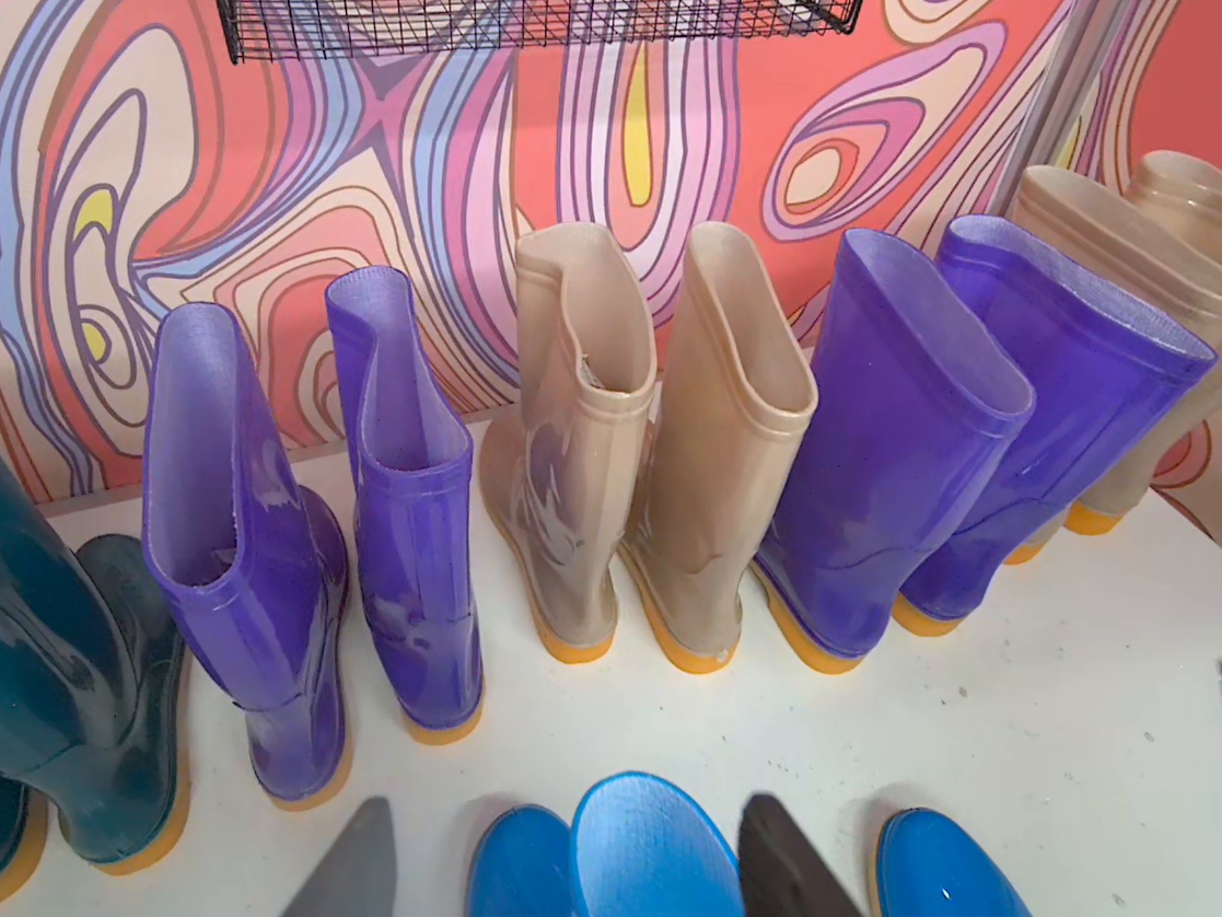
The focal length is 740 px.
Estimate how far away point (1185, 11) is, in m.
0.657
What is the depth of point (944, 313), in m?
0.403
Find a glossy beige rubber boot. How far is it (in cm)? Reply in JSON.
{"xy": [558, 460], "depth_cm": 41.7}
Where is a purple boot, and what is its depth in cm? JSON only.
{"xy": [245, 542], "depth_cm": 28.6}
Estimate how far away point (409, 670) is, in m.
0.456
